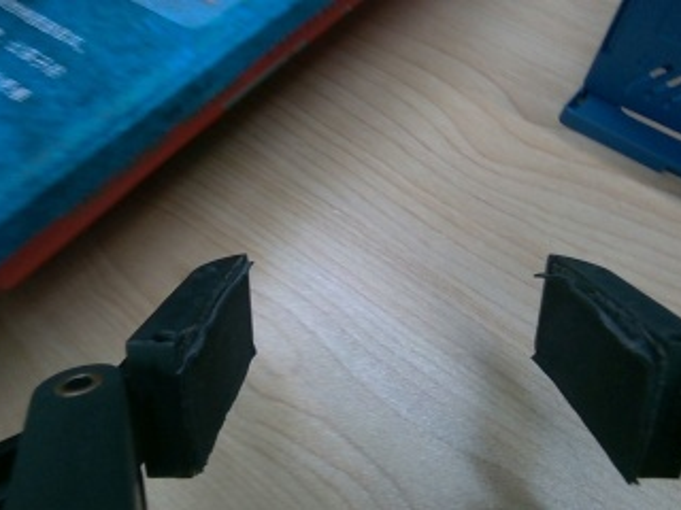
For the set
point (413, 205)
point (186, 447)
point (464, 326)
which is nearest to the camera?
point (186, 447)

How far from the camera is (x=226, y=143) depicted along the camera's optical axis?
16.4 cm

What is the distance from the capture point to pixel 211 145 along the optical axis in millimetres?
164

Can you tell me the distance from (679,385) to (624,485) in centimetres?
5.8

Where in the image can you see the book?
[37, 128]

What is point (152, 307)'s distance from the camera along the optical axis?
5.26 inches

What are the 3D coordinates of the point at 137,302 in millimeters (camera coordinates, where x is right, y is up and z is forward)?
(-58, -14, 135)

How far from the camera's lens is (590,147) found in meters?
0.15

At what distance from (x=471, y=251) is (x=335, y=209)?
0.04m

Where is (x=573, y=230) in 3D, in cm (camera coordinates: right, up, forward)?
(7.1, 0.7, 13.9)

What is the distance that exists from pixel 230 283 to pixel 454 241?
7.8 cm

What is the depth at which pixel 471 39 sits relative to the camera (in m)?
0.19

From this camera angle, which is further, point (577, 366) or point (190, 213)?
point (190, 213)

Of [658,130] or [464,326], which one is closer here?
[464,326]

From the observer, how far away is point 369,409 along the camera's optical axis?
11.6 cm

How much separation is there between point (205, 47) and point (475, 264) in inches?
3.80

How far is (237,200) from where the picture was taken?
15.1 cm

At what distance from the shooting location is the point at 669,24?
0.13 metres
